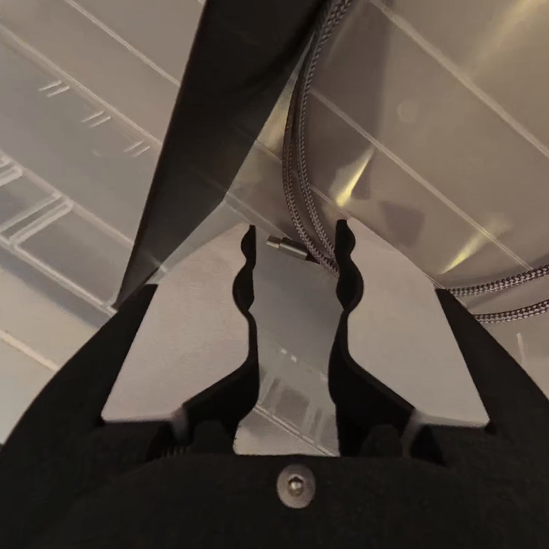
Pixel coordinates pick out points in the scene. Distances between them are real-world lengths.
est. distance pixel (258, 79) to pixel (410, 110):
5.7 cm.
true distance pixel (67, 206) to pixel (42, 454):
11.0 cm.
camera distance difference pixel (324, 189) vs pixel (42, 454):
8.7 cm.
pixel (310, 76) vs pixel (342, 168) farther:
Pixel (342, 168).
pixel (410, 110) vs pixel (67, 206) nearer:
Pixel (410, 110).
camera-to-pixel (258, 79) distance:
9.3 cm.
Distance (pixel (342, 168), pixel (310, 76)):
3.9 cm.
